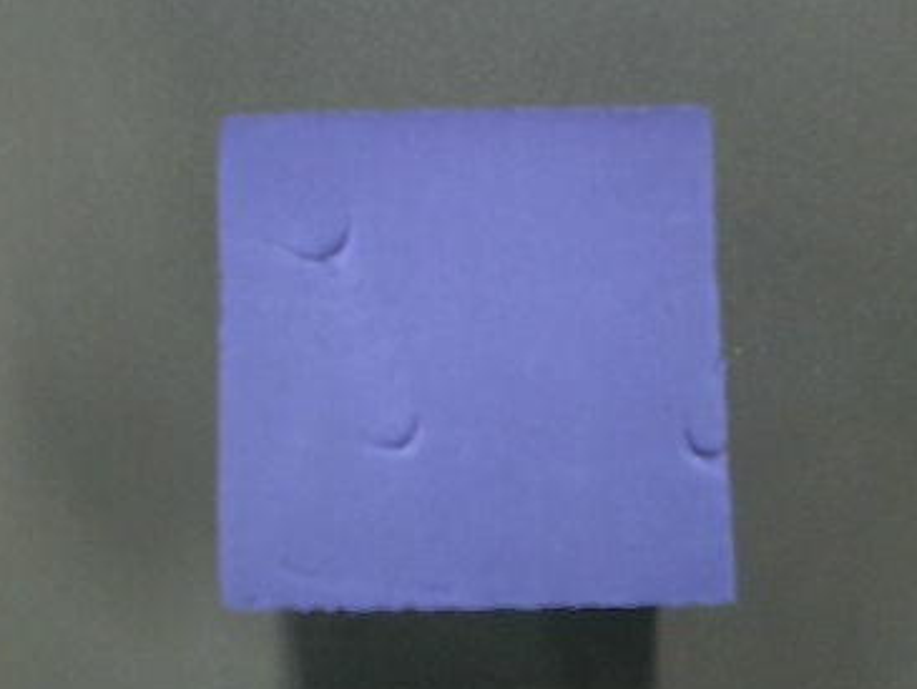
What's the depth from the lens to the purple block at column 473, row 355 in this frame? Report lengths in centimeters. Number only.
14.1

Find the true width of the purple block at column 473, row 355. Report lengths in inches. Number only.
2.4

